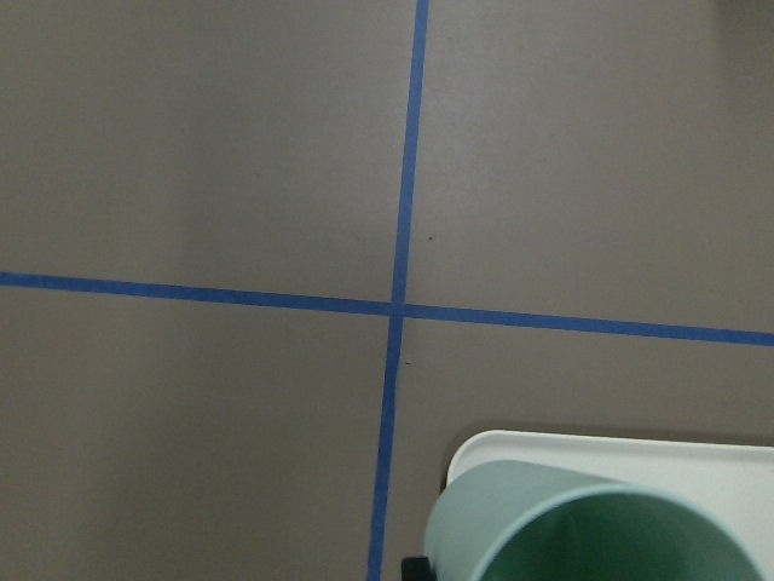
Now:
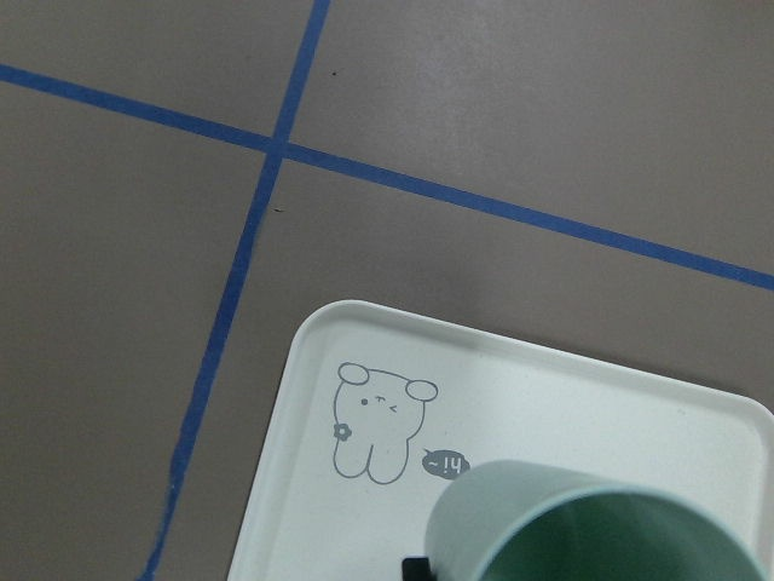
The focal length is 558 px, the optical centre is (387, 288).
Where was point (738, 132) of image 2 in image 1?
[768, 221]
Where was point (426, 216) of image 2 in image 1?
[528, 344]
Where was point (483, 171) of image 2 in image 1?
[566, 296]
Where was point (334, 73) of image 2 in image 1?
[429, 238]
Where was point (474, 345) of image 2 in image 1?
[591, 448]
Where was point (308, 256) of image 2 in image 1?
[440, 396]
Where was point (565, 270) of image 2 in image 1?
[651, 368]
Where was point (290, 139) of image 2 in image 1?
[406, 301]
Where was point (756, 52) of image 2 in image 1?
[768, 149]
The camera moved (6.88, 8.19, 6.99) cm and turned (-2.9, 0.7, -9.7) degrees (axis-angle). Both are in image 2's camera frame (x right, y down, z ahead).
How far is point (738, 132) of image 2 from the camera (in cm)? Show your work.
In image 1: (768, 221)
Lens distortion: small
Without the rotation = (768, 221) rotated by (2.9, -0.7, 9.7) degrees = (768, 258)
Parallax in y = 258 - 132 = 126 px
Pixels from centre = 258 - 288 = -30 px
Depth = (focal length * move down - pixels from centre * move ahead) / parallax = (558 * 8.19 - (-30) * 6.99) / 126 = (4570.02 - (-209.7)) / 126 = 4779.72 / 126 = 37.9 cm
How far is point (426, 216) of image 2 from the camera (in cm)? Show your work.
In image 1: (528, 344)
Lens distortion: small
Without the rotation = (528, 344) rotated by (2.9, -0.7, 9.7) degrees = (511, 338)
Parallax in y = 338 - 216 = 122 px
Pixels from centre = 338 - 288 = 50 px
Depth = (focal length * move down - pixels from centre * move ahead) / parallax = (558 * 8.19 - 50 * 6.99) / 122 = (4570.02 - 349.5) / 122 = 4220.52 / 122 = 34.6 cm
